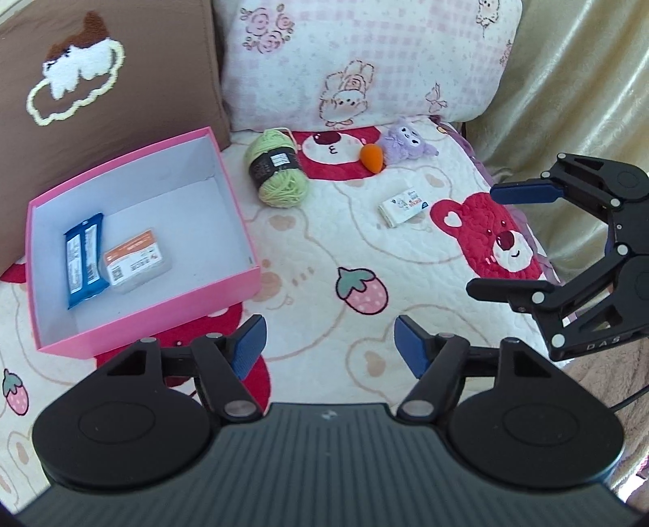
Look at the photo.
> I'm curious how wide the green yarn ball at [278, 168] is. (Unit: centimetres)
7.1
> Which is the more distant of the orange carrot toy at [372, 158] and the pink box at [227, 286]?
orange carrot toy
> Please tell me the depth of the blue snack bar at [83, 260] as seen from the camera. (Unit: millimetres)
325
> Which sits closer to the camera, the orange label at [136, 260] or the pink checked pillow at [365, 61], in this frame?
orange label
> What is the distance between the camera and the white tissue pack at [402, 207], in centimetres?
47.0
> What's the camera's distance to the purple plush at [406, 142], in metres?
0.510
